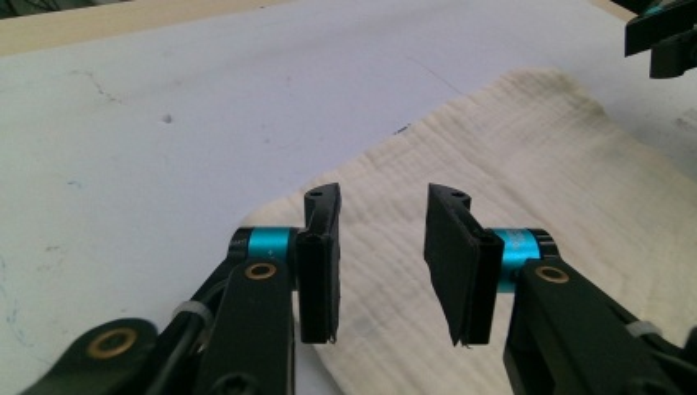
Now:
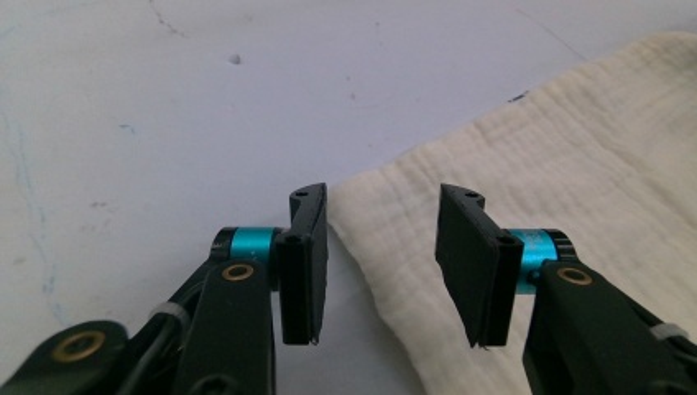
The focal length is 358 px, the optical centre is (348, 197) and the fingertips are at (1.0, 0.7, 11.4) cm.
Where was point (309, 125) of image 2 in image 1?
[231, 168]
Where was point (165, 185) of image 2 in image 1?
[110, 227]
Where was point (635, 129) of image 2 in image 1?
[494, 146]
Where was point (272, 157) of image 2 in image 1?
[200, 196]
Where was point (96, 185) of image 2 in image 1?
[49, 233]
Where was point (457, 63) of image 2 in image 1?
[353, 105]
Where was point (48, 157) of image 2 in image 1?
[4, 214]
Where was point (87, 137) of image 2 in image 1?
[39, 194]
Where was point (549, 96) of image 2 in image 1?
[427, 126]
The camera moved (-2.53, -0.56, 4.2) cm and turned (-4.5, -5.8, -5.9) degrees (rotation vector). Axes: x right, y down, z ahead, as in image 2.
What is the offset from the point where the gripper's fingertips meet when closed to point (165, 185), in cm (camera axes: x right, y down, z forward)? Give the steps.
In image 1: (110, 227)
Lens distortion: small
Corrected for the turn = (110, 227) rotated by (4.5, 5.8, 5.9) degrees = (159, 177)
Parallax in y = 177 - 185 = -8 px, too small to triangulate
Depth: about 13.3 cm
Right of the camera = (x - centre x) * depth / focal length = (165 - 348) * 13.3 / 358 = -6.8 cm
Down from the camera = (y - centre y) * depth / focal length = (185 - 197) * 13.3 / 358 = -0.4 cm
Offset = (right, down, depth) - fingertips = (-6.8, -0.4, 13.3) - (1.0, 0.7, 11.4) = (-7.8, -1.1, 1.9) cm
Between the fingers? no
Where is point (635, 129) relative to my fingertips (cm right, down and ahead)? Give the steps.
In image 1: (494, 146)
Lens distortion: small
Corrected for the turn = (494, 146) rotated by (4.5, 5.8, 5.9) degrees = (547, 132)
Parallax in x = 547 - 635 = -88 px
Pixels from centre = 547 - 348 = 199 px
Depth = (focal length * move right - pixels from centre * move ahead) / parallax = (358 * (-2.53) - 199 * 4.2) / (-88) = (-905.74 - 835.8) / (-88) = -1741.54 / (-88) = 19.8 cm
Right of the camera = (x - centre x) * depth / focal length = (635 - 348) * 19.8 / 358 = 15.9 cm
Down from the camera = (y - centre y) * depth / focal length = (129 - 197) * 19.8 / 358 = -3.8 cm
Offset = (right, down, depth) - fingertips = (15.9, -3.8, 19.8) - (1.0, 0.7, 11.4) = (14.9, -4.5, 8.4) cm
Between the fingers? no
